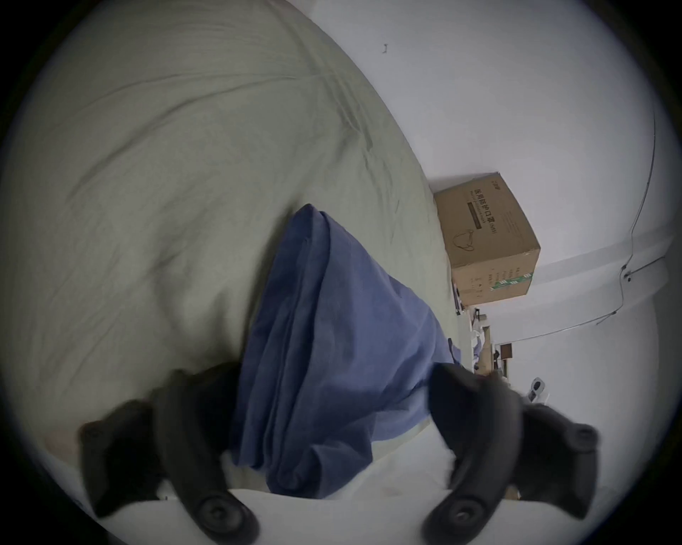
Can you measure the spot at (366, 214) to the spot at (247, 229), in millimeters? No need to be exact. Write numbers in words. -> one hundred fifty-three millimetres
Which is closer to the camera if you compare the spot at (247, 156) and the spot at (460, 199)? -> the spot at (247, 156)
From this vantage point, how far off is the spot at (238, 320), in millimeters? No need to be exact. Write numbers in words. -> eighty-five millimetres
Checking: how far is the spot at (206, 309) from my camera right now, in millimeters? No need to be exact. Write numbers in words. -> seventy-four millimetres
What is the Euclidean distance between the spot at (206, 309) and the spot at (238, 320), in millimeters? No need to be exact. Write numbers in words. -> sixteen millimetres
